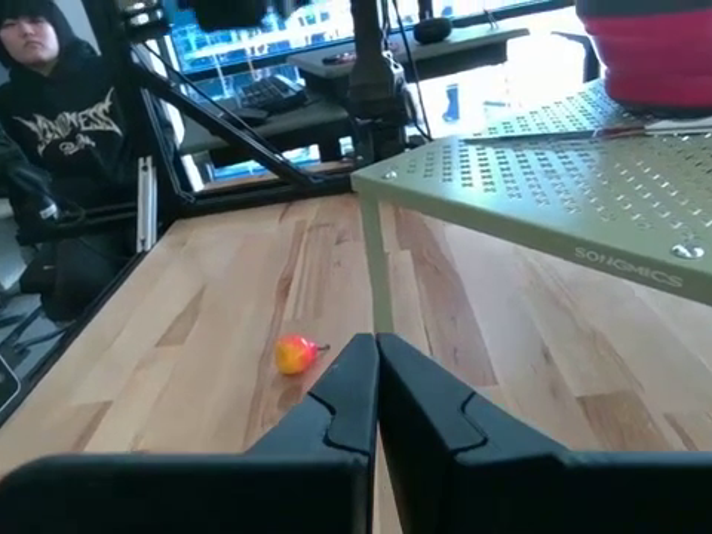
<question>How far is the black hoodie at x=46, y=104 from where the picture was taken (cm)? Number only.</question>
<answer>141.3</answer>
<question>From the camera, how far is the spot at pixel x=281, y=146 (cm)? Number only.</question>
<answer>101.9</answer>
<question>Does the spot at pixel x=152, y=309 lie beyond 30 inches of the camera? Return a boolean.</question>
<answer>False</answer>
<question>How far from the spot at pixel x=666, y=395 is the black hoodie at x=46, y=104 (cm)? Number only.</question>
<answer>168.6</answer>
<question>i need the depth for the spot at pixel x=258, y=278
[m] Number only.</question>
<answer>0.549</answer>
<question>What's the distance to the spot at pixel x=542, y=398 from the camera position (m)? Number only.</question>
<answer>0.328</answer>
